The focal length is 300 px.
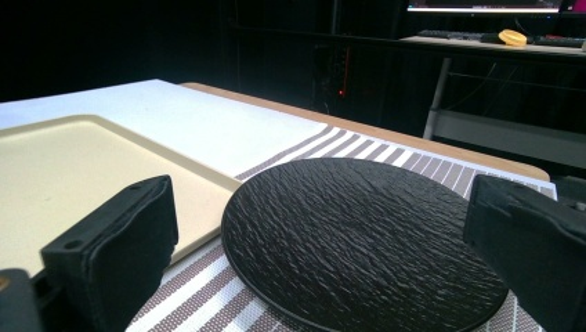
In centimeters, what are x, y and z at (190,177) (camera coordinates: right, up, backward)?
(-11.2, -1.3, -32.7)

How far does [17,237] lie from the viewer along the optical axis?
0.773 feet

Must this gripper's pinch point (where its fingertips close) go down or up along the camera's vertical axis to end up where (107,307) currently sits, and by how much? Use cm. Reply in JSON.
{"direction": "down", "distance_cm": 2.2}

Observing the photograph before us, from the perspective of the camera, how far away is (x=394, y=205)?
0.275 metres

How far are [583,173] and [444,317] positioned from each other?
5.215 feet

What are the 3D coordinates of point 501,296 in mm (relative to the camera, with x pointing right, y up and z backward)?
(125, -78, -179)

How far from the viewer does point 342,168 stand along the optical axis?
1.045ft

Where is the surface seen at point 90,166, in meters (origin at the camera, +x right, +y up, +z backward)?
(-0.231, -0.001, -0.341)

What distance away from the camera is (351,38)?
4.036 ft

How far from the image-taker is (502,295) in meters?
0.179

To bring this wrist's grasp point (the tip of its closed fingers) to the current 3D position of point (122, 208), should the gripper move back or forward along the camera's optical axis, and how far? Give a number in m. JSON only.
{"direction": "back", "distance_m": 0.043}

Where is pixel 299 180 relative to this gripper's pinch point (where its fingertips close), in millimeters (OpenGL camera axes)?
(-2, -8, -188)

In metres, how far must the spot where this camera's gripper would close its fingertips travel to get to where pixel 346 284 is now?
0.110

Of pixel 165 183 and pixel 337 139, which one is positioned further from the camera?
pixel 337 139

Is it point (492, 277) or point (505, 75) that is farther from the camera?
point (505, 75)

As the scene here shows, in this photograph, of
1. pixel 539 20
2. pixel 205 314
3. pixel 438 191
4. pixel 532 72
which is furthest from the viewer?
pixel 532 72

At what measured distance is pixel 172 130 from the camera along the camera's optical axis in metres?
0.456

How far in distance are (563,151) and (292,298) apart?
1.599m

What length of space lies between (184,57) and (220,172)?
0.940 meters

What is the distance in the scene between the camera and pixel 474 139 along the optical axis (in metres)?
1.532

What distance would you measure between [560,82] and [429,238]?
152.9 centimetres

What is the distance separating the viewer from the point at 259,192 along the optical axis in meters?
0.273

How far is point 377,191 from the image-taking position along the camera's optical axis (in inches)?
11.46

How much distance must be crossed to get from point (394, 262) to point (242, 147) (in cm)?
25.9

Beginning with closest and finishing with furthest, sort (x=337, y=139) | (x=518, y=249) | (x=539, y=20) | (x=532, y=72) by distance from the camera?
(x=518, y=249)
(x=337, y=139)
(x=539, y=20)
(x=532, y=72)

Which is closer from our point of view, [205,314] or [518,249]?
[518,249]

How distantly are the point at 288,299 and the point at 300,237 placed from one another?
67 millimetres
